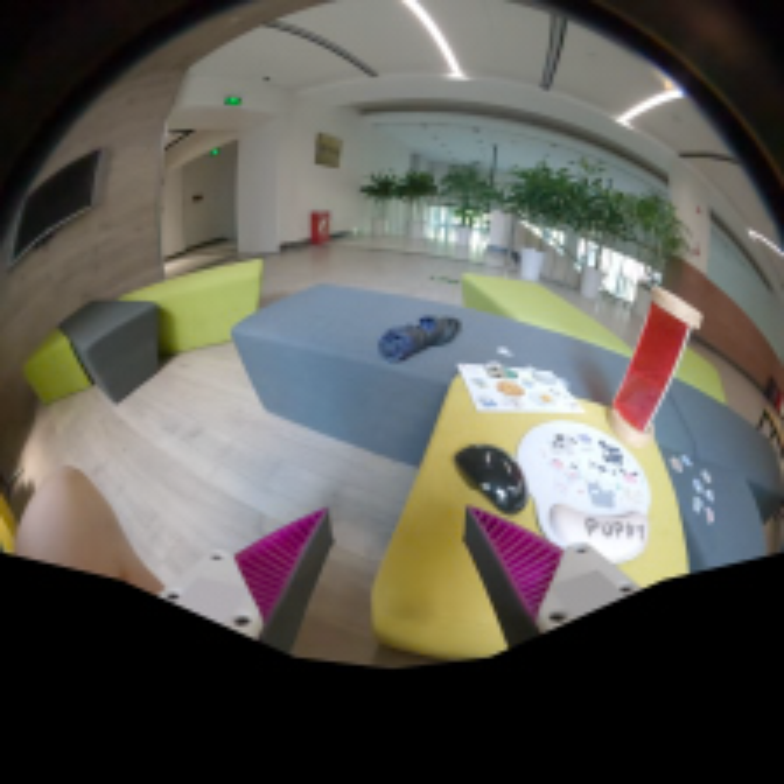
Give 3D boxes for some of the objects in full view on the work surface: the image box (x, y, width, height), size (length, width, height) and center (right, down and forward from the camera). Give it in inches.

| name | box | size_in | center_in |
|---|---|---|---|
| black computer mouse | [455, 444, 73, 70] | [3.9, 2.1, 1.0] | [4.7, 4.0, 13.2] |

